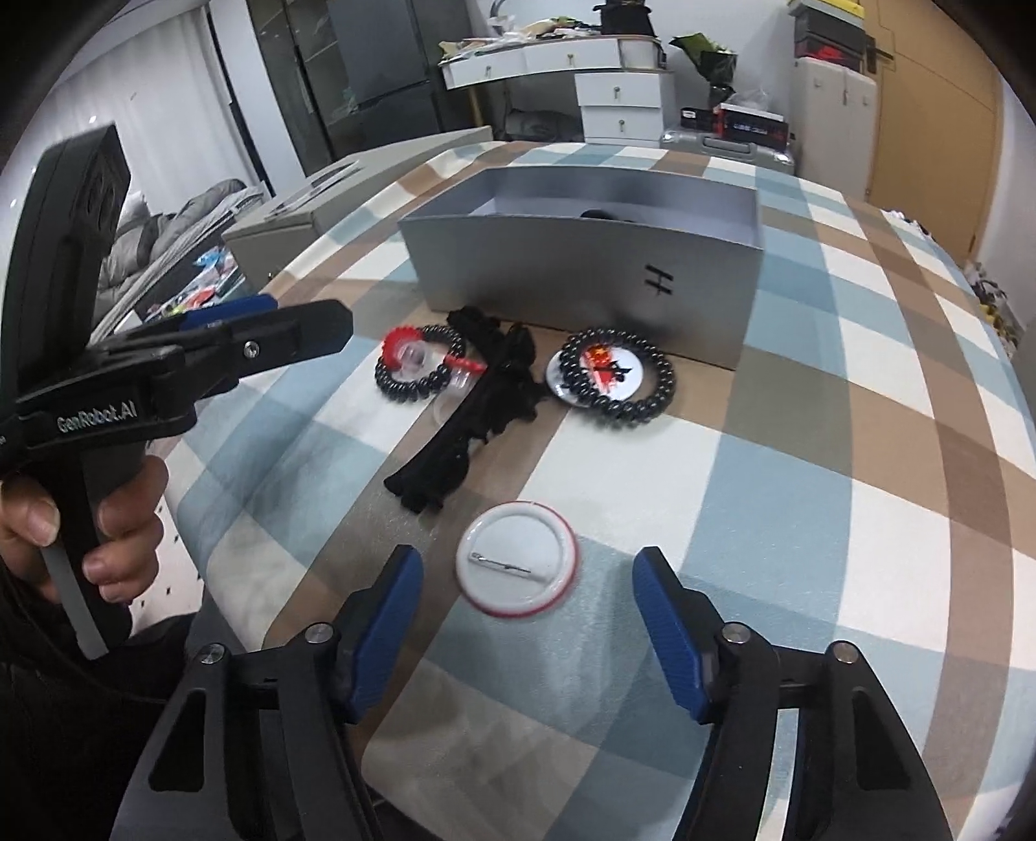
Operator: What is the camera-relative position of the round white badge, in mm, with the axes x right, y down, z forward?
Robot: [-5, 38, 132]
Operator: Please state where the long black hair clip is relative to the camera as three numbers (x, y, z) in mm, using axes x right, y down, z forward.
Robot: [-22, -11, 152]
